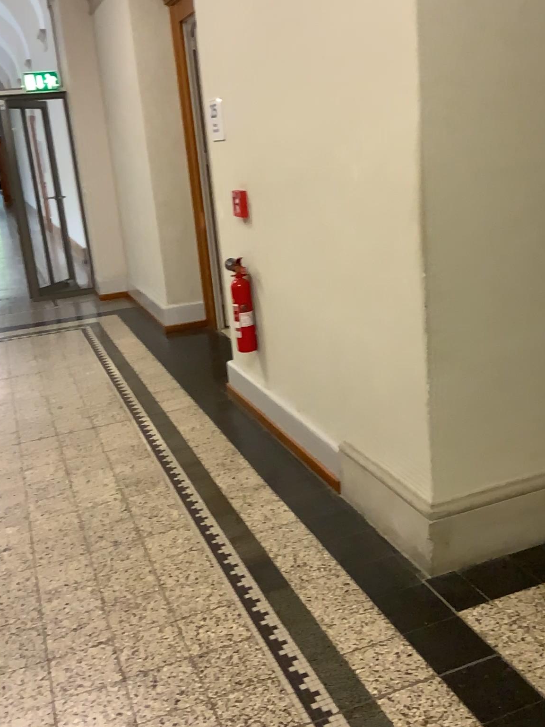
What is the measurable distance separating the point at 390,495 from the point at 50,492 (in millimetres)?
1646

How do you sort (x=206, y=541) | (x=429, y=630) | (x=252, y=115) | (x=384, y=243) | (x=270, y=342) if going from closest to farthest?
(x=429, y=630)
(x=384, y=243)
(x=206, y=541)
(x=252, y=115)
(x=270, y=342)

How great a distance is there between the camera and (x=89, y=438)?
13.6ft

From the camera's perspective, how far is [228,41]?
12.1 ft

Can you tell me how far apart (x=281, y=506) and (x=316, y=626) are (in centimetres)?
83

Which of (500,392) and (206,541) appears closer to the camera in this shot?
(500,392)

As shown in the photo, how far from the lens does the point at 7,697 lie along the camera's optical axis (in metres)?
2.23

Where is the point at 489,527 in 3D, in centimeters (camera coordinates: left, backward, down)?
(-77, -267, 58)

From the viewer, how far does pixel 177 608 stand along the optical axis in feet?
8.39

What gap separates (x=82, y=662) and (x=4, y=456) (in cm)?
190

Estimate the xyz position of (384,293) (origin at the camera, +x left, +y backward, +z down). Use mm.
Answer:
(-385, -2594, -243)

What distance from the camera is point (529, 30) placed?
229 centimetres

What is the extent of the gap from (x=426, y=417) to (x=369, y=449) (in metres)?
0.48

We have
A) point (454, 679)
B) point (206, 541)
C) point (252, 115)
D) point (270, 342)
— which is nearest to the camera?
point (454, 679)

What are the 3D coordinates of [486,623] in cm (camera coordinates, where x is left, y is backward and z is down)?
(-65, -233, 79)

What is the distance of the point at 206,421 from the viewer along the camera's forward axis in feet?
13.9

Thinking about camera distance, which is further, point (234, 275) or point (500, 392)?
point (234, 275)

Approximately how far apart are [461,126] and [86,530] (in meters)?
2.14

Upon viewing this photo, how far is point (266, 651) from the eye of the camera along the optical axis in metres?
2.30

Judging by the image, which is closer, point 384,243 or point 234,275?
point 384,243

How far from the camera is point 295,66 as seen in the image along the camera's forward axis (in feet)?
9.69

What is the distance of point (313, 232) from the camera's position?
122 inches

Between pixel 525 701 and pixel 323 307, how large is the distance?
165 centimetres
